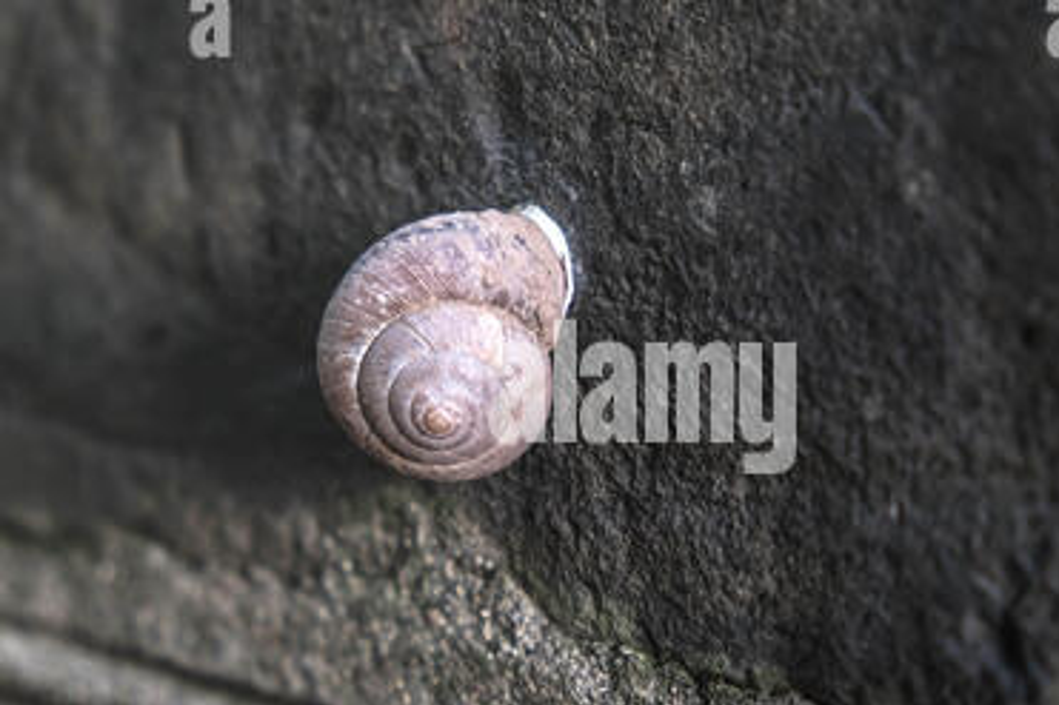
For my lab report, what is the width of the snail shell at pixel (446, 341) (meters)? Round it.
0.02 m
